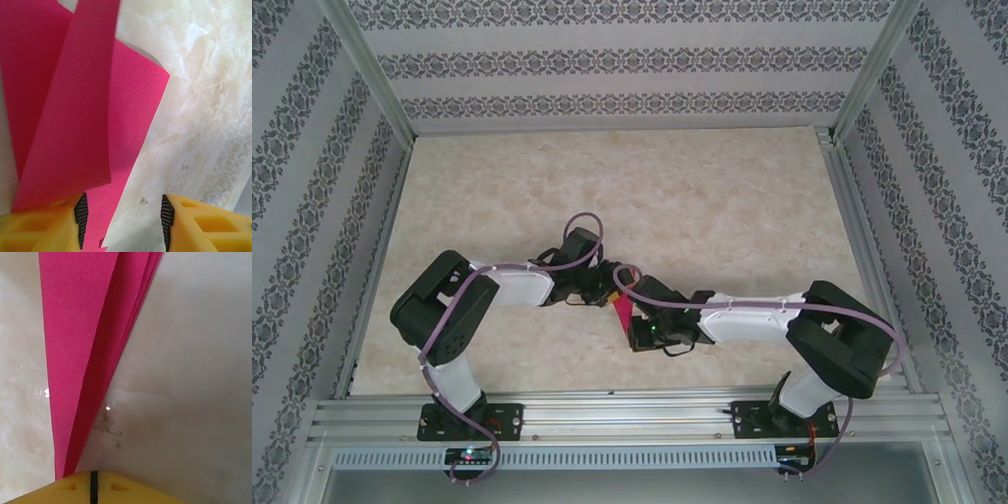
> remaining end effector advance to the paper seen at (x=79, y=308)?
1.5 centimetres
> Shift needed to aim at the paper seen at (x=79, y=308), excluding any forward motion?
left 0.5 centimetres, up 5.4 centimetres
